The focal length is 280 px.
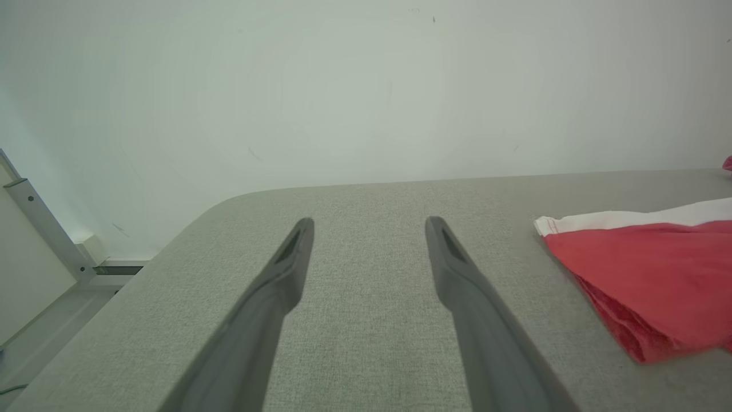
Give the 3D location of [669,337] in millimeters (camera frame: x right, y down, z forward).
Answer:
(211, 82, 181)

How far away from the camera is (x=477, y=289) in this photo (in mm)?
78

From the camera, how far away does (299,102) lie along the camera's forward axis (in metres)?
0.587

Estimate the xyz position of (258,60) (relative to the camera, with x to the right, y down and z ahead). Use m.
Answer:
(-0.219, -0.321, 0.554)

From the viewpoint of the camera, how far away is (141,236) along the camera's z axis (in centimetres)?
81.5

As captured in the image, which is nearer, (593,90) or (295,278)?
(295,278)

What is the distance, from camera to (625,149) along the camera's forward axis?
585mm

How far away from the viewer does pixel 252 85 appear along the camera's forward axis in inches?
22.79

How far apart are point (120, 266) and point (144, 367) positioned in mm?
885

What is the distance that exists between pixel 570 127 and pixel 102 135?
1.092 meters

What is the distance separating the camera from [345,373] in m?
0.206

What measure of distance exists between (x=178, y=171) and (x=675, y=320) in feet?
2.908

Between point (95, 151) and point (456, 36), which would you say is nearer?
point (456, 36)

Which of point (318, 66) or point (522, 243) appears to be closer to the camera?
point (522, 243)

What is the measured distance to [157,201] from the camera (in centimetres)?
74.6

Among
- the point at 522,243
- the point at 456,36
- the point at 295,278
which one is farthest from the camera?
the point at 456,36

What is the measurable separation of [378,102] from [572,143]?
0.426 m

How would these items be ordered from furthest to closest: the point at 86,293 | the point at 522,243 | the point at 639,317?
the point at 86,293
the point at 522,243
the point at 639,317

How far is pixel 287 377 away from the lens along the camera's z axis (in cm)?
20.6

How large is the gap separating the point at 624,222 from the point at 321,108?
53.5cm

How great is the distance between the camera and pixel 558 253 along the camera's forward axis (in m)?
0.271

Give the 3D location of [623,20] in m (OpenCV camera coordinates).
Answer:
(0.467, -0.362, 0.472)

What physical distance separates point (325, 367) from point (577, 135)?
673 mm
